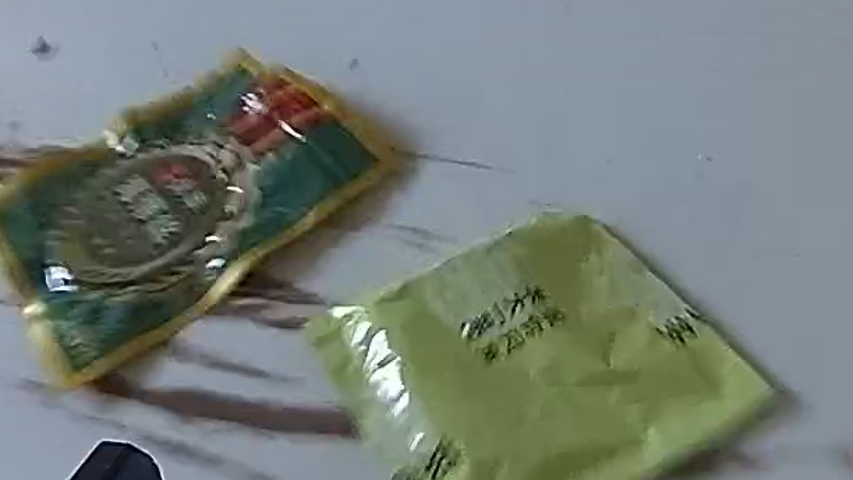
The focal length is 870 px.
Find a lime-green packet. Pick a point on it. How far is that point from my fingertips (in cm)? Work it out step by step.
Where the fingertips would meet: pixel (524, 444), depth ≈ 12.9 cm
Lime-green packet: pixel (531, 378), depth ≈ 18.4 cm
Ahead = object depth − fingertip depth = 18.4 − 12.9 = 5.5 cm
Right of the fingertips ≈ 0.2 cm
Down from the fingertips ≈ 0.1 cm
Total distance = √(ahead² + right² + down²) = √(5.5² + 0.2² + 0.1²) = 5.5 cm
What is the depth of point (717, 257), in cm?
21.3
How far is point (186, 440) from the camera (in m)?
0.187
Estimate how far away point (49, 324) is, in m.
0.209
